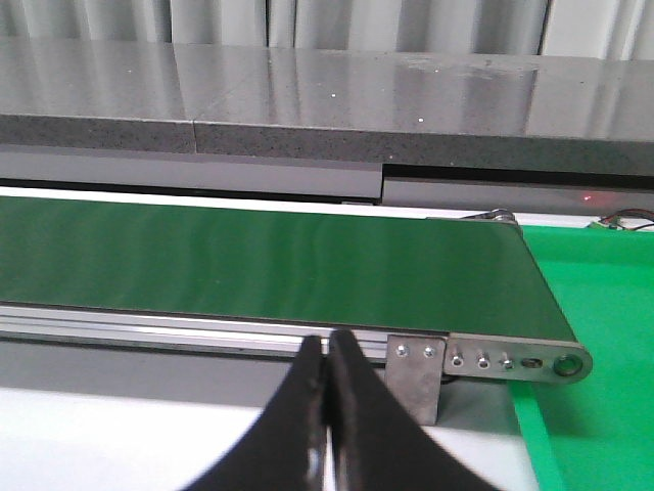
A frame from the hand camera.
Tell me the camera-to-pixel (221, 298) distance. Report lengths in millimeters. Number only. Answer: 321
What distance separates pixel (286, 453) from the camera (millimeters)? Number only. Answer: 69
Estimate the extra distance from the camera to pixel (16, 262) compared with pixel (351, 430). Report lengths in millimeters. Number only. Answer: 279
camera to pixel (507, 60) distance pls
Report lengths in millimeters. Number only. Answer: 1014
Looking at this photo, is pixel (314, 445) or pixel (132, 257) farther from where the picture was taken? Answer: pixel (132, 257)
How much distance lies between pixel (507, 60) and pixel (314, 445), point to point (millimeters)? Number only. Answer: 1079
